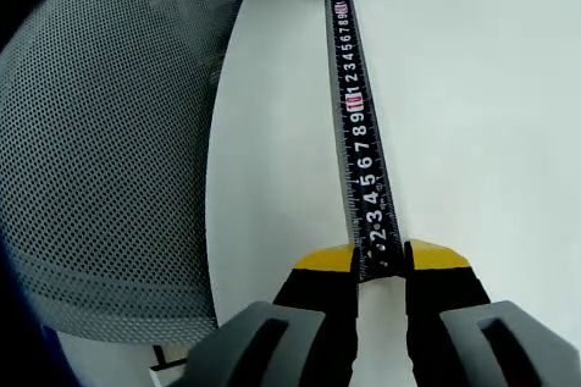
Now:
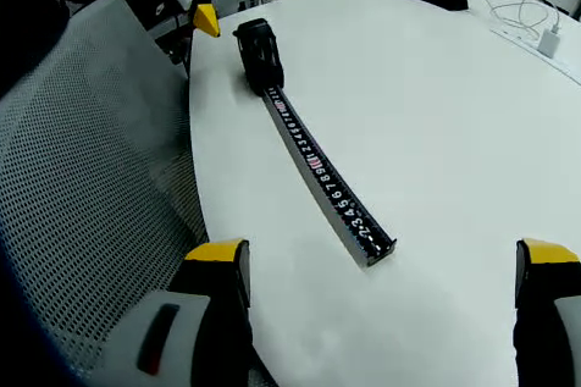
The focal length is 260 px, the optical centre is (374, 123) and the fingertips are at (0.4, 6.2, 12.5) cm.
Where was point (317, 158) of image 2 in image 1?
[361, 95]
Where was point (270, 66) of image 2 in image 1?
out of view
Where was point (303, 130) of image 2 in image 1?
[357, 48]
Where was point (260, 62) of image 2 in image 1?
out of view
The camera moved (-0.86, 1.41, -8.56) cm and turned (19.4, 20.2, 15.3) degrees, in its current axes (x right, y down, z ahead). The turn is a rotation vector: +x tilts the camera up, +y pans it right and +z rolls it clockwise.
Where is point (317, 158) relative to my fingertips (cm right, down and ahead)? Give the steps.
Match in image 1: (361, 95)
Lens distortion: small
With the camera's turn undone = (361, 95) rotated by (-19.4, -20.2, -15.3) degrees = (267, 204)
Parallax in x = 267 − 317 = -50 px
Pixels from centre = 267 − 374 = -107 px
Depth = (focal length × move right − pixels from centre × move ahead) / parallax = (260 × (-0.86) − (-107) × (-8.56)) / (-50) = (-223.6 − 915.92) / (-50) = -1139.52 / (-50) = 22.8 cm
Right of the camera = (x − centre x) × depth / focal length = (317 − 374) × 22.8 / 260 = -5.0 cm
Down from the camera = (y − centre y) × depth / focal length = (158 − 123) × 22.8 / 260 = 3.1 cm
Offset = (right, down, depth) − fingertips = (-5.0, 3.1, 22.8) − (0.4, 6.2, 12.5) = (-5.4, -3.1, 10.3) cm
Would closing now pinch that exact spot? no
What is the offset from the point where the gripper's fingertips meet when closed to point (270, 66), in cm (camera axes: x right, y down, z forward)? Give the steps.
Match in image 1: out of view, so can't triangulate
Estimated depth ≈ 29.5 cm
Right of the camera ≈ -12.8 cm
Down from the camera ≈ -7.0 cm
Offset = (right, down, depth) − fingertips = (-12.8, -7.0, 29.5) − (0.4, 6.2, 12.5) = (-13.2, -13.2, 17.0) cm
Would closing now pinch that exact spot? no
